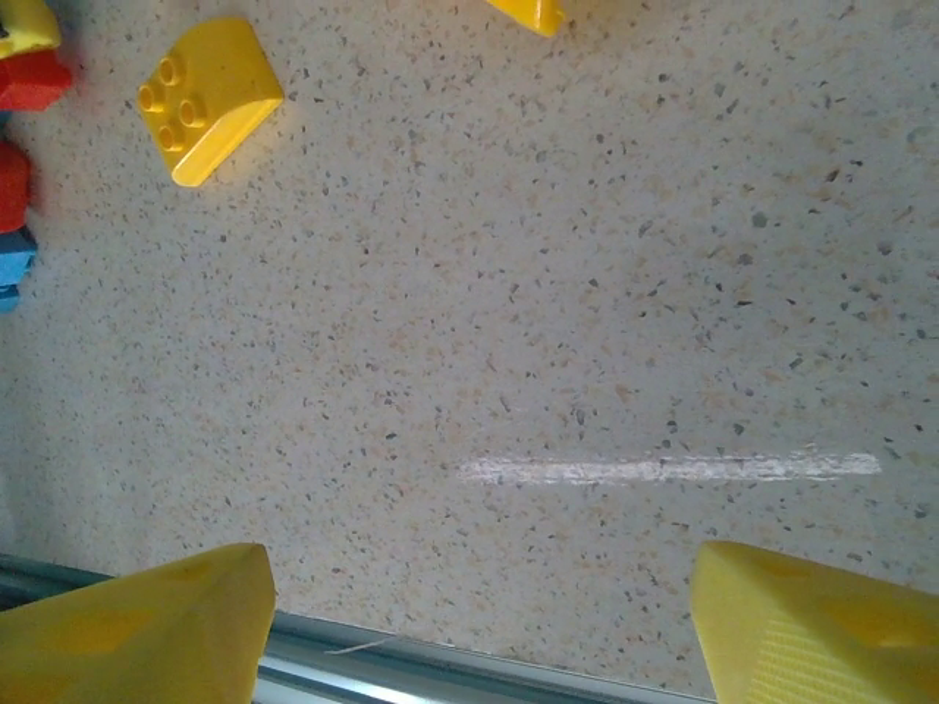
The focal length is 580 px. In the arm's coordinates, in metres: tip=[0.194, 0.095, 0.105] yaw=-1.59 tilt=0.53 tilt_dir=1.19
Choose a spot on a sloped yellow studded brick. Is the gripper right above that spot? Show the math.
Sloped yellow studded brick: pixel (206, 100)
Spot straight below the gripper: (631, 392)
Offset right in the image ≈ -0.146 m
Offset up in the image ≈ 0.092 m
Image right, in the arm's axes = (cos(yaw), sin(yaw)) = (cos(-1.59), sin(-1.59)) = (-0.019, -1.000)
Image up, in the arm's axes = (-sin(yaw), cos(yaw)) = (1.000, -0.019)
Move = offset right × image right + offset up × image up = -0.146 × (-0.019, -1.000) + 0.092 × (1.000, -0.019) = (0.095, 0.144) m
Target = tip + move = (0.194, 0.095) + (0.095, 0.144) = (0.289, 0.239) m
Distance to move = √(0.095² + 0.144²) = 0.173 m
Lined up (within 0.02 m)? 0.173 ≥ 0.02, so no
